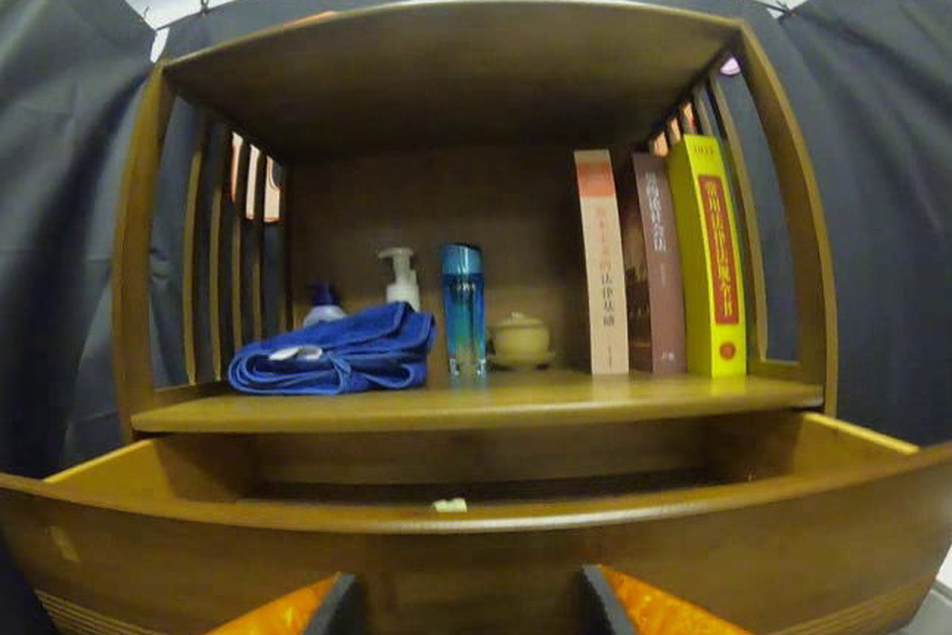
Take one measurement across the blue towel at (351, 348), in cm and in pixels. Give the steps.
Actual size ≈ 19.8 cm
Opposite edges: (233, 358), (432, 342)
Apparent size = √((432 - 233)² + (358 - 342)²) = 200 px
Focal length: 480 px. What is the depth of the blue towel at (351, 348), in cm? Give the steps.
Depth = focal length × actual size / apparent size = 480 × 19.8 / 200 = 47.5 cm
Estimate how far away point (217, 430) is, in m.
0.33
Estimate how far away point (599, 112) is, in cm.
51.7
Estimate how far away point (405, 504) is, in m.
0.46
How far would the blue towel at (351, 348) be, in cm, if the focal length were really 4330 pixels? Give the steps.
Depth = focal length × actual size / apparent size = 4330 × 19.8 / 200 = 428.7 cm
